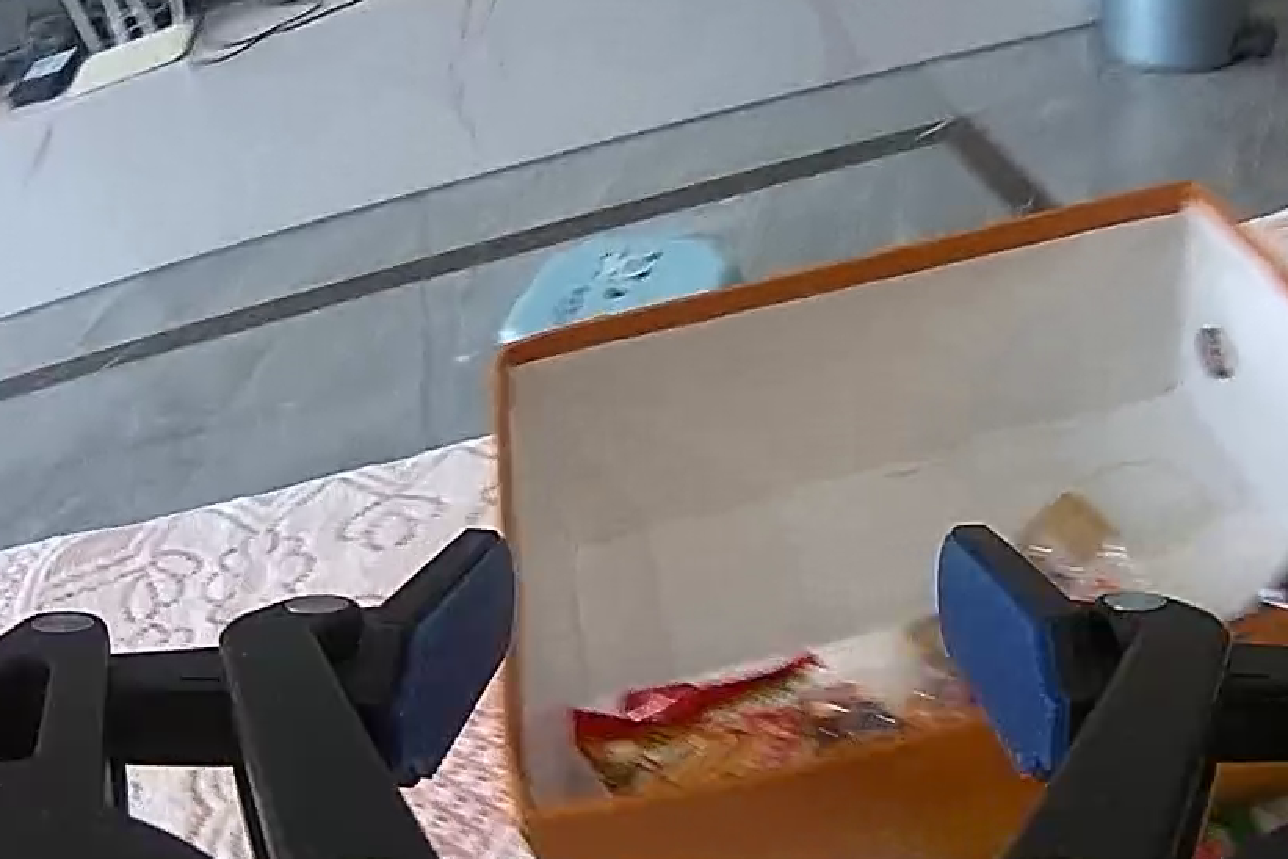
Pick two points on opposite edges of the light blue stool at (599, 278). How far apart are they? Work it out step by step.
True size ≈ 20.6 cm
Edges: (517, 299), (719, 248)
Apparent size = √((719 - 517)² + (299 - 248)²) = 208 px
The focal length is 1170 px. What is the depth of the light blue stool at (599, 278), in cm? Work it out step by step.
Depth = focal length × true size / apparent size = 1170 × 20.6 / 208 = 115.9 cm
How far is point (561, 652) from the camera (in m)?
0.392
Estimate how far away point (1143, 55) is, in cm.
165.7
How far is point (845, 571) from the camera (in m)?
0.461
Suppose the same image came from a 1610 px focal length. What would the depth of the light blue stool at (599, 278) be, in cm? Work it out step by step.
Depth = focal length × true size / apparent size = 1610 × 20.6 / 208 = 159.5 cm
